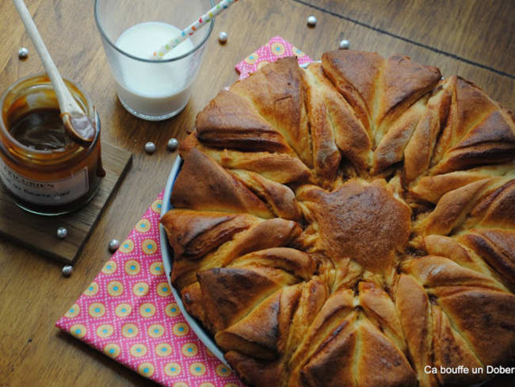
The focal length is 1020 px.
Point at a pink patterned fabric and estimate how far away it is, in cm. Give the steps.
Location: (148, 300)
Edges: (127, 365), (276, 36)
Apparent size = √((276 - 127)² + (365 - 36)²) = 361 px
Physical size ≈ 26.9 cm
Depth = focal length × physical size / apparent size = 1020 × 26.9 / 361 = 76.0 cm
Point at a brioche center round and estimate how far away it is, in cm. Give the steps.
Location: (360, 223)
Edges: (301, 196), (406, 243)
Apparent size = √((406 - 301)² + (243 - 196)²) = 115 px
Physical size ≈ 8.1 cm
Depth = focal length × physical size / apparent size = 1020 × 8.1 / 115 = 71.8 cm
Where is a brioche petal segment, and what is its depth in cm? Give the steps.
Location: (238, 248)
Edges: (171, 277), (296, 223)
Apparent size = √((296 - 171)² + (277 - 223)²) = 136 px
Physical size ≈ 9.5 cm
Depth = focal length × physical size / apparent size = 1020 × 9.5 / 136 = 71.2 cm
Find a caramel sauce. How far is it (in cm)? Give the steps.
Location: (40, 130)
Edges: (10, 125), (69, 136)
Apparent size = √((69 - 10)² + (136 - 125)²) = 60 px
Physical size ≈ 4.4 cm
Depth = focal length × physical size / apparent size = 1020 × 4.4 / 60 = 74.8 cm
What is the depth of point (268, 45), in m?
0.861
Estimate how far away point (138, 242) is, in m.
0.783
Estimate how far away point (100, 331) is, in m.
0.754
